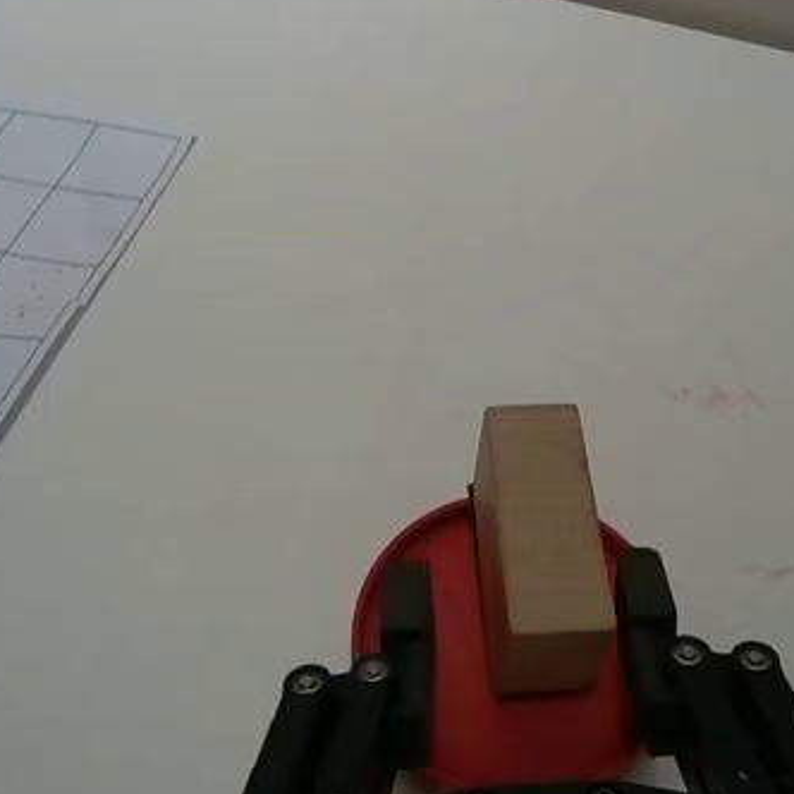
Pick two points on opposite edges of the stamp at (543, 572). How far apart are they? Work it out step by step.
Real size: about 5.1 cm
Edge pixels: (526, 406), (557, 693)
Size in the image = sqrt((557 - 526)^2 + (693 - 406)^2) = 289 px
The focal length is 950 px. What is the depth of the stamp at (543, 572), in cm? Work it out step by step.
Depth = focal length * real size / size in the image = 950 * 5.1 / 289 = 16.8 cm
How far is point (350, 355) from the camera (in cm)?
24.6
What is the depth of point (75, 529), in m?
0.205
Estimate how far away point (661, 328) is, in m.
0.264
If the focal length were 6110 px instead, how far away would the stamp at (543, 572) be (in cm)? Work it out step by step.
Depth = focal length * real size / size in the image = 6110 * 5.1 / 289 = 107.8 cm
